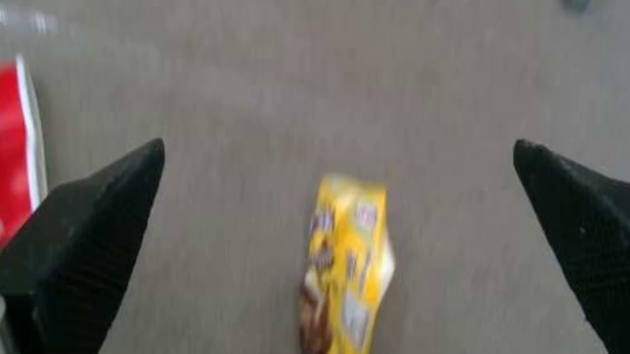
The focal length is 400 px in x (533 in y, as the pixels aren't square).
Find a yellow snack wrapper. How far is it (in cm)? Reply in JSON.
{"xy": [351, 258], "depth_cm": 35.6}
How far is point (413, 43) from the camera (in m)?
0.61
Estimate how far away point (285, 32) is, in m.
0.58
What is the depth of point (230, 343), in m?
0.32
